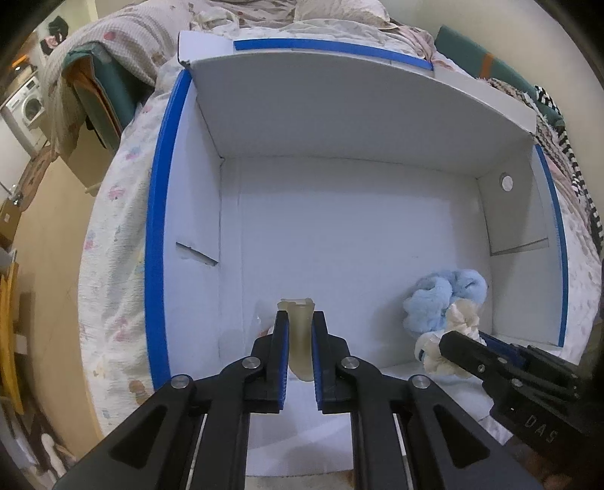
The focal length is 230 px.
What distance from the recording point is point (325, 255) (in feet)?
0.68

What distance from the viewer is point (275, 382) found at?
73 mm

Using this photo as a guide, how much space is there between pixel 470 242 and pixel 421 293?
12.5 centimetres

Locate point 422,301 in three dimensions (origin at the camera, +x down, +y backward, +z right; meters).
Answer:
(0.037, -0.171, 0.102)

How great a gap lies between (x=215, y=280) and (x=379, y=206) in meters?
0.17

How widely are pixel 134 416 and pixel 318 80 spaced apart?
19.4 centimetres

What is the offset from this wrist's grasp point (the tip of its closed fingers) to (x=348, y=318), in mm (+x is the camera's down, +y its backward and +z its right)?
(21, -70, 44)

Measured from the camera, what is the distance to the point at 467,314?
0.414 ft

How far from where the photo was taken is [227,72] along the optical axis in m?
0.11

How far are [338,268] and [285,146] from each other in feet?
0.41

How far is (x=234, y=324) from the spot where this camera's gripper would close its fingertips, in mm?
88

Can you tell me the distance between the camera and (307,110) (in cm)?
15.3

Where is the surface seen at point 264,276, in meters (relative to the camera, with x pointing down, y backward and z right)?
(0.017, -0.202, -0.031)

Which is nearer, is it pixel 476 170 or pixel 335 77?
pixel 335 77

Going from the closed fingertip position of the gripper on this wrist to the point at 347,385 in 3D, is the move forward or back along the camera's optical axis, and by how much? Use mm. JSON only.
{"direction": "back", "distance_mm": 59}

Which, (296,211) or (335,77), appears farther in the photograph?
(296,211)

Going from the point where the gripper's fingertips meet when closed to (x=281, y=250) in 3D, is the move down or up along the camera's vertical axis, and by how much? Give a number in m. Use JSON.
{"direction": "up", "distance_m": 0.040}

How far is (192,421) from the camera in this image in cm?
5.6

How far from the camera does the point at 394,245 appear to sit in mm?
215

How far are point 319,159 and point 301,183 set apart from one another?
0.114ft

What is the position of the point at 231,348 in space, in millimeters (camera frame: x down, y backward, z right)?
(82, -189, -60)

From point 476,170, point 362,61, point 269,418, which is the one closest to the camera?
point 362,61

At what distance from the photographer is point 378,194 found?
222 mm

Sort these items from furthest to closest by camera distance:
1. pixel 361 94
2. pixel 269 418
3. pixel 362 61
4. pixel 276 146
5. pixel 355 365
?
pixel 276 146 > pixel 269 418 > pixel 361 94 > pixel 362 61 > pixel 355 365

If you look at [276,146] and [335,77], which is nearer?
[335,77]

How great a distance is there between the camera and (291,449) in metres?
0.16

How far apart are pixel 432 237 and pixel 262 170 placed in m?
0.19
